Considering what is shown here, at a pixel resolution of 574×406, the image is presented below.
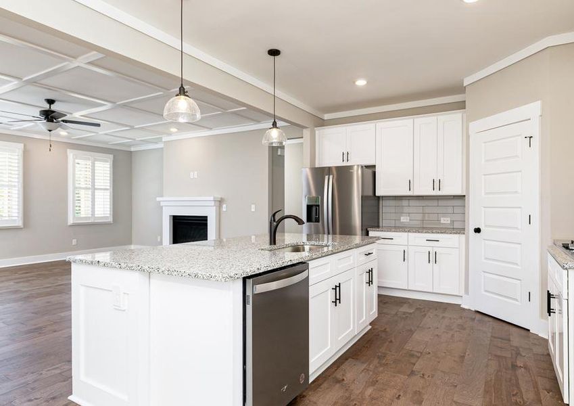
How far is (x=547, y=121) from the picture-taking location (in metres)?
3.27

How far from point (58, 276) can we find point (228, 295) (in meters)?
5.51

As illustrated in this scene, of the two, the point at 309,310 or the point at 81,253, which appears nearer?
the point at 309,310

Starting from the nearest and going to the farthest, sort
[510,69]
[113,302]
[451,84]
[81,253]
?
1. [113,302]
2. [510,69]
3. [451,84]
4. [81,253]

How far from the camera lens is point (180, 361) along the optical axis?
6.24 feet

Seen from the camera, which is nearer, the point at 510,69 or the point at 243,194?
the point at 510,69

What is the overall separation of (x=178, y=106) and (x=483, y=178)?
3.25 meters

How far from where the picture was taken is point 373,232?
4891mm

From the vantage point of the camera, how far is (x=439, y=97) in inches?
192

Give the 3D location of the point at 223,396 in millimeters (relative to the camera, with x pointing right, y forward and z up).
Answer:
(-307, 1763, -933)

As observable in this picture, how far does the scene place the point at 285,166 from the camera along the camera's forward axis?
6.01 m

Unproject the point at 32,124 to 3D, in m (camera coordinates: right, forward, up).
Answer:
(-4.43, 6.36, 1.37)

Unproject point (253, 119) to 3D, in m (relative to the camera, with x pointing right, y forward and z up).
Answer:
(-0.54, 5.93, 1.36)

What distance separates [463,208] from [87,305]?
4.43 m

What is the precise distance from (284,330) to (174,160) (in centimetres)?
615

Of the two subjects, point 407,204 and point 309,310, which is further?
point 407,204

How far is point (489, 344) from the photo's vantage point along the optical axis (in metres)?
3.12

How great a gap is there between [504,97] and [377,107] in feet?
6.16

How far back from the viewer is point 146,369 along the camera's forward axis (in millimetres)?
1982

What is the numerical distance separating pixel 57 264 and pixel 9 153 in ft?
7.44

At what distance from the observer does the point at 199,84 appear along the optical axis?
3479 millimetres

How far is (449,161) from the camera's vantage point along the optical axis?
179 inches

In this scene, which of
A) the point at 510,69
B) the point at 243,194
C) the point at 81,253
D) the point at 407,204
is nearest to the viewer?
the point at 510,69
